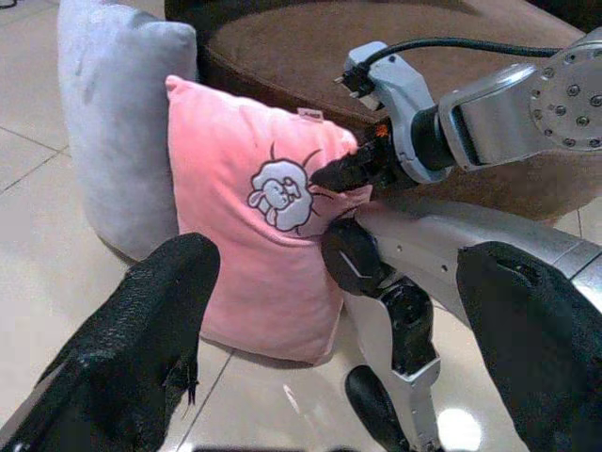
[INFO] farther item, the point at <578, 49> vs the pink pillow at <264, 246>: pink pillow at <264, 246>
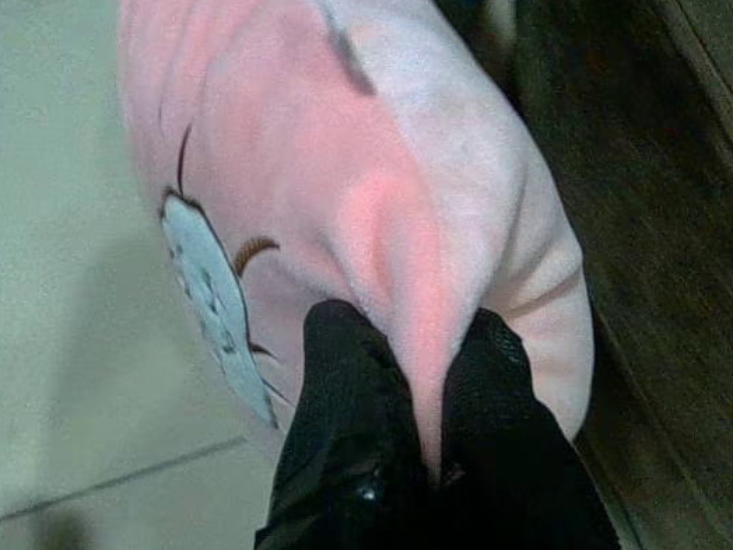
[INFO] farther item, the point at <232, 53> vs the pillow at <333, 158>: point at <232, 53>
